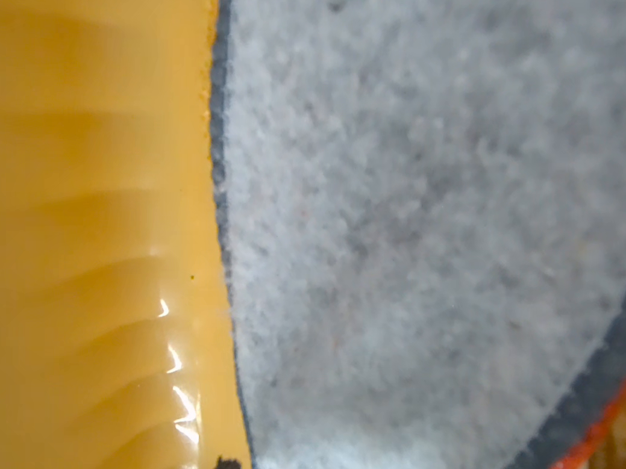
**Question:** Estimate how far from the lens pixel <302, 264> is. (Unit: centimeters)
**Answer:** 7.9 centimeters

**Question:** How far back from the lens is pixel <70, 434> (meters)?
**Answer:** 0.136 meters

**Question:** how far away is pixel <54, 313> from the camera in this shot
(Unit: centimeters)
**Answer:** 12.5 centimeters

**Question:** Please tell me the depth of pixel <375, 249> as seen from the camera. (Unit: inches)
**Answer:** 2.8 inches

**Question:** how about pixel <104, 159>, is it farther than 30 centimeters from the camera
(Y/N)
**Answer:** N

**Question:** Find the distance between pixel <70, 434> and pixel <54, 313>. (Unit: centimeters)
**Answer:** 4.1 centimeters

